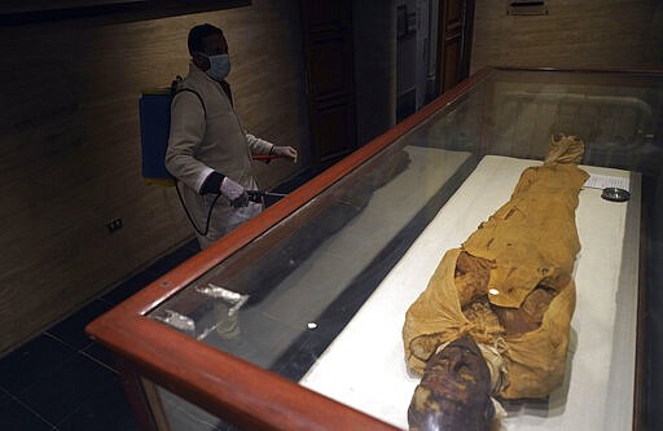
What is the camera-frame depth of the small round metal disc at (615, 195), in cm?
271.5
